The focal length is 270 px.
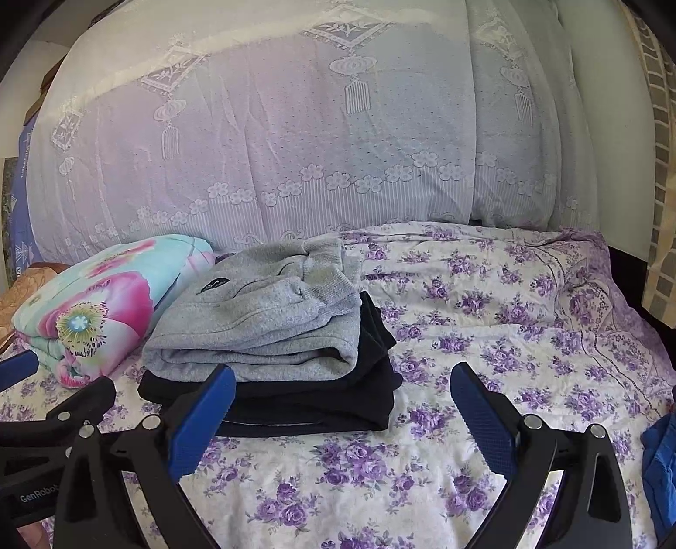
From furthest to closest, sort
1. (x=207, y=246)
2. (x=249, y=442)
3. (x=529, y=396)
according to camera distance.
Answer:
(x=207, y=246), (x=529, y=396), (x=249, y=442)

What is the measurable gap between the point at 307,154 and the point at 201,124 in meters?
0.275

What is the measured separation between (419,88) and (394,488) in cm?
64.3

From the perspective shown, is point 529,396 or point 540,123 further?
point 540,123

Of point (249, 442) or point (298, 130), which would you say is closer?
point (249, 442)

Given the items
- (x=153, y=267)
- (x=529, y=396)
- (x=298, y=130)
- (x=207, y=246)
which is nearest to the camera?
(x=529, y=396)

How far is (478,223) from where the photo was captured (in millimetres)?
531

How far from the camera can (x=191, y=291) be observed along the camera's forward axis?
321 mm

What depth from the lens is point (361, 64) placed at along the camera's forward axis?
1.469ft

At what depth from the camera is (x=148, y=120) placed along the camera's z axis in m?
0.475

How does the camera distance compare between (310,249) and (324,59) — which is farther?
(324,59)

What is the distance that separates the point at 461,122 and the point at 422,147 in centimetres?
10.9

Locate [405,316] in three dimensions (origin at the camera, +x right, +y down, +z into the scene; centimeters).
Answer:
(11.4, 7.0, 44.0)

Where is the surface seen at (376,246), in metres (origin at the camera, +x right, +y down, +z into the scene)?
(0.073, -0.053, 0.507)

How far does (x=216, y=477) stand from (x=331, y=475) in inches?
4.27

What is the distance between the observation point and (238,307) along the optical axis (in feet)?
0.840

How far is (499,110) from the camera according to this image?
43.0 cm

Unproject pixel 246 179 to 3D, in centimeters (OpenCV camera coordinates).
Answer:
(-20.1, -21.1, 54.3)

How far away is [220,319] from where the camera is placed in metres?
0.250

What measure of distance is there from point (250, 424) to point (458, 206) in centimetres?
52.8

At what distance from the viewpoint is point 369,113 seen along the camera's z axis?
1.546ft

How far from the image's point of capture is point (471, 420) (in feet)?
0.276

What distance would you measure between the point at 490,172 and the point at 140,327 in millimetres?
714
